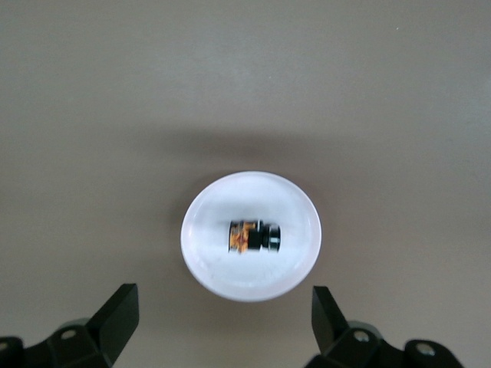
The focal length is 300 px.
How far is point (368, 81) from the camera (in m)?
0.364
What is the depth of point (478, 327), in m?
0.461
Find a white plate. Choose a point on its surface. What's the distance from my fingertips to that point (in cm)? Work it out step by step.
Where the fingertips would meet: pixel (227, 293), depth ≈ 16.4 cm
White plate: pixel (253, 275), depth ≈ 42.2 cm
Forward = object depth - fingertip depth = 42.2 - 16.4 = 25.8 cm
Right of the fingertips ≈ 1.9 cm
Down from the fingertips ≈ 6.9 cm
Distance = sqrt(forward^2 + right^2 + down^2) = sqrt(25.8^2 + 1.9^2 + 6.9^2) = 26.8 cm
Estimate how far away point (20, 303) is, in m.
0.421
